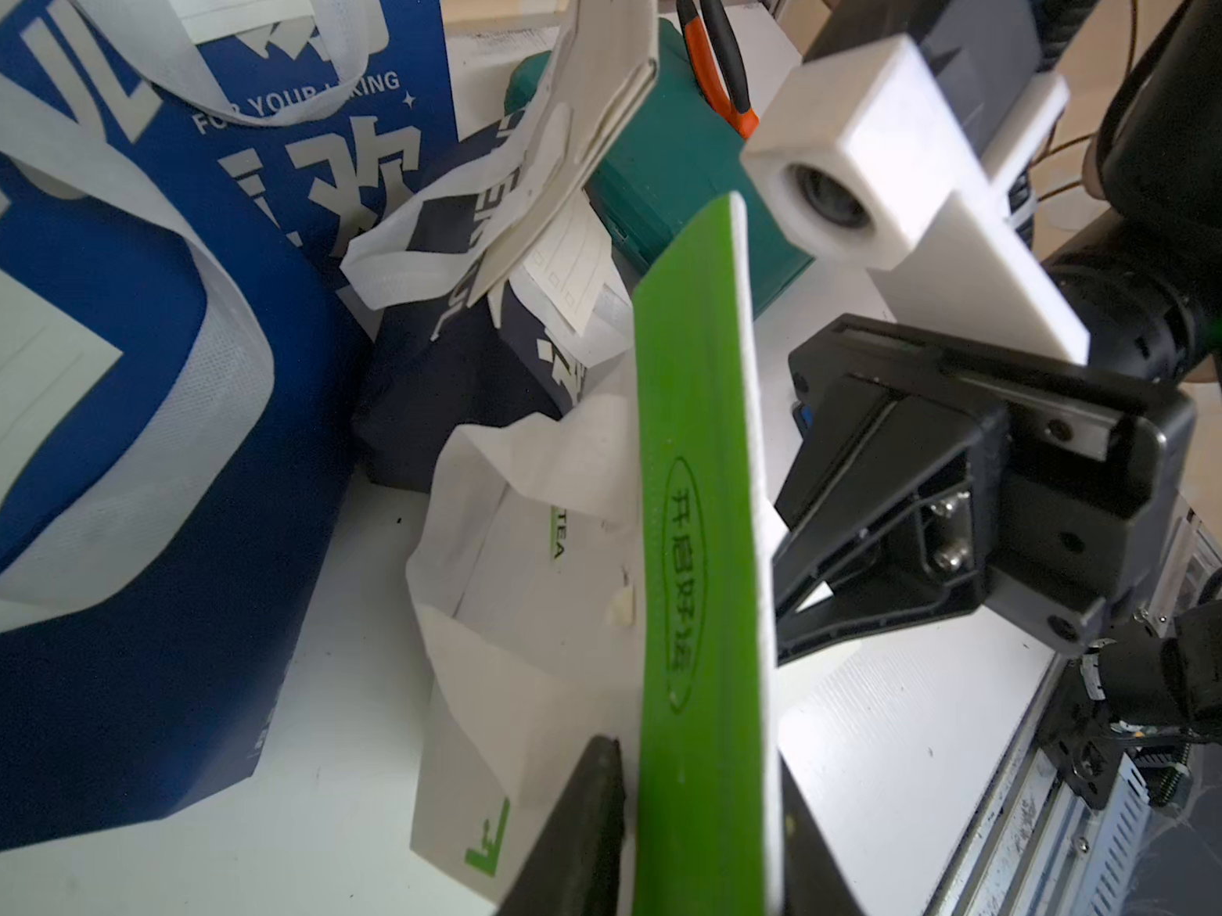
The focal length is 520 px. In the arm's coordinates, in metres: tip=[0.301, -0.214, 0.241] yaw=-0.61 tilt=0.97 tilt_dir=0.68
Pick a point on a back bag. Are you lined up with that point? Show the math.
Back bag: at (431, 97)
Where the gripper would land, going straight down: (528, 748)
Error right in the picture ~ -0.102 m
Error up in the picture ~ 0.296 m
Picture right, in the arm's axes = (cos(yaw), sin(yaw)) = (cos(-0.61), sin(-0.61)) = (0.820, -0.573)
Picture up, in the arm's axes = (-sin(yaw), cos(yaw)) = (0.573, 0.820)
Move = error right * picture right + error up * picture up = -0.102 * (0.820, -0.573) + 0.296 * (0.573, 0.820) = (0.086, 0.301) m
Goal = tip + move = (0.301, -0.214) + (0.086, 0.301) = (0.387, 0.087) m
Distance to move = sqrt(0.086**2 + 0.301**2) = 0.313 m
Lined up (within 0.02 m)? 0.313 >= 0.02, so no
